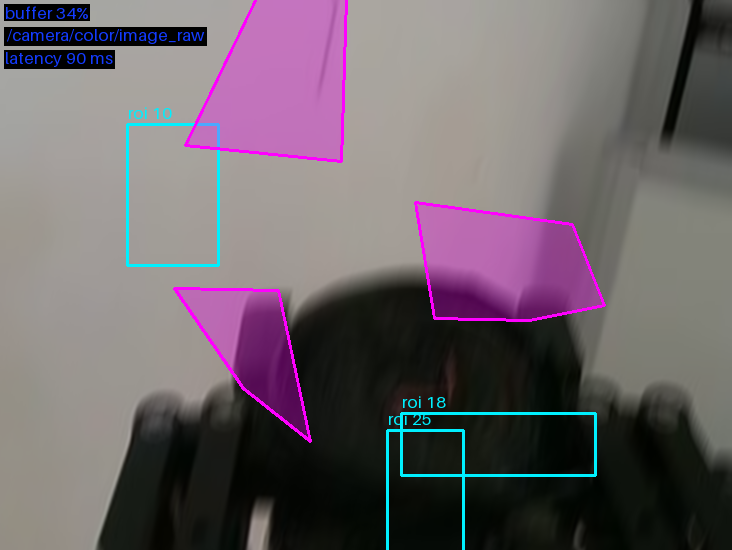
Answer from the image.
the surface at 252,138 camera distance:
35.3 cm
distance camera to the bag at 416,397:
15.5 cm
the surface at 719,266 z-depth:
106.0 cm
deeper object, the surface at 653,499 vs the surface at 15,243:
The surface at 15,243
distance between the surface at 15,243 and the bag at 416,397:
14.6 cm
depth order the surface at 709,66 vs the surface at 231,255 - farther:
The surface at 709,66
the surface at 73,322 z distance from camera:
28.3 cm
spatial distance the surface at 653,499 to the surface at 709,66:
118.9 cm
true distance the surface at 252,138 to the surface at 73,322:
10.8 cm
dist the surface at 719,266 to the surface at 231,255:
83.5 cm
